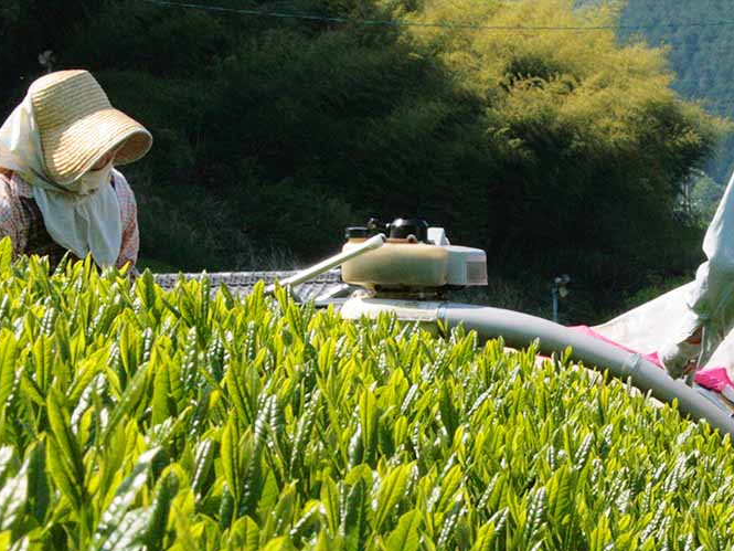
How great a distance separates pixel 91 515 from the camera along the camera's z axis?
1.19 meters

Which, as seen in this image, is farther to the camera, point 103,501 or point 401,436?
point 401,436

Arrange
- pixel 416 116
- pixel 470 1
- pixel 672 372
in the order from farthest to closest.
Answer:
1. pixel 470 1
2. pixel 416 116
3. pixel 672 372

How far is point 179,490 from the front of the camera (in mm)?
1254

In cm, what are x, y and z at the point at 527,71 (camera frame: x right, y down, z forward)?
(444, -564, 3603)

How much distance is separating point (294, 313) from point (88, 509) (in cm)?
176

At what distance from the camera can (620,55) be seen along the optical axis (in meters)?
37.9

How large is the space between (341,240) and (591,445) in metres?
25.6

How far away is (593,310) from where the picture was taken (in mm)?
33895

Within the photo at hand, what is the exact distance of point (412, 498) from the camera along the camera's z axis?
5.19 feet

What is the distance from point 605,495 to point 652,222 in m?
35.3

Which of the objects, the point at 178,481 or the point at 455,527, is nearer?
the point at 178,481

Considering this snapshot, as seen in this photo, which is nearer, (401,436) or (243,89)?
(401,436)

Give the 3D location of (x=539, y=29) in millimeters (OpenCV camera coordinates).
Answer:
(4937, -7029, 37320)

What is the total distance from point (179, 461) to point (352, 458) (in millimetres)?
378

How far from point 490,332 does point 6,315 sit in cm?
253

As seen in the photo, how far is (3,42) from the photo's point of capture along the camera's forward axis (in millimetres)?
30230

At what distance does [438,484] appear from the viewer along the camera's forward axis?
5.34 ft

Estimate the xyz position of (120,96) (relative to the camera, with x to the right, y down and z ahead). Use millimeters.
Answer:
(-5708, -4137, 30686)

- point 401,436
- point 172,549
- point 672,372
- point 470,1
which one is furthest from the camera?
point 470,1

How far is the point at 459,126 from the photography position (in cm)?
3219

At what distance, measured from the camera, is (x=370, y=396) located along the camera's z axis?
186 cm

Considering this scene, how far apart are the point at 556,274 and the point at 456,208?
13.5 feet
